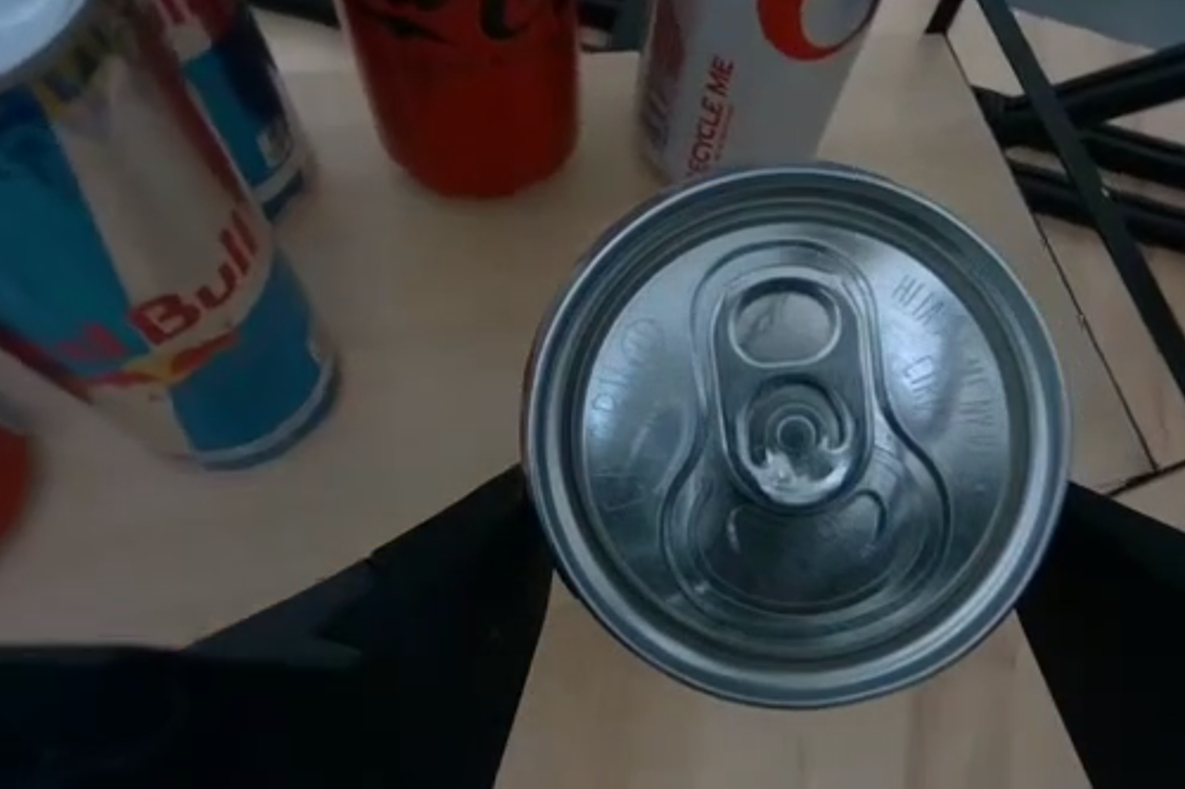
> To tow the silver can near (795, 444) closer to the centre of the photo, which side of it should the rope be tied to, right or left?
Left.
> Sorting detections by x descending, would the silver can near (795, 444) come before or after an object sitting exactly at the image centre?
Before.
